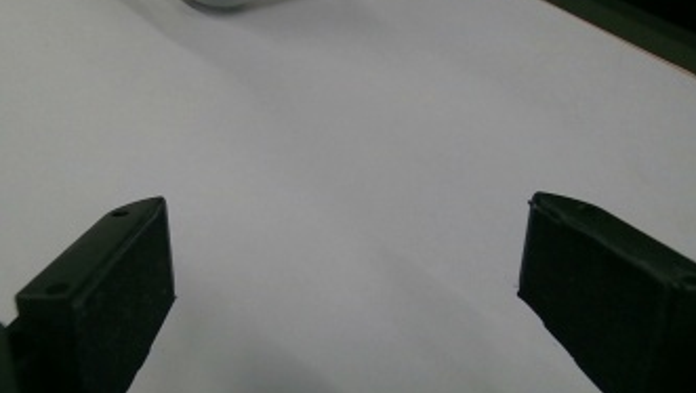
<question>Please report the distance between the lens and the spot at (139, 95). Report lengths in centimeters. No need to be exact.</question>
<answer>That's 19cm.</answer>
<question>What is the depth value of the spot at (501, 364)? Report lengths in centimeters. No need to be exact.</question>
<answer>Around 15cm.</answer>
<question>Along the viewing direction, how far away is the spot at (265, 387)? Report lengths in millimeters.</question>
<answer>Looks like 125mm.</answer>
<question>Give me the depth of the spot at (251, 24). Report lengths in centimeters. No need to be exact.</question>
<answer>Looks like 25cm.</answer>
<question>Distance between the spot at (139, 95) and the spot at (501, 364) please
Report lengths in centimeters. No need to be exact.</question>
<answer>About 17cm, straight-line.</answer>
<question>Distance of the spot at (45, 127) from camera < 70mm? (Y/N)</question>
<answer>N</answer>
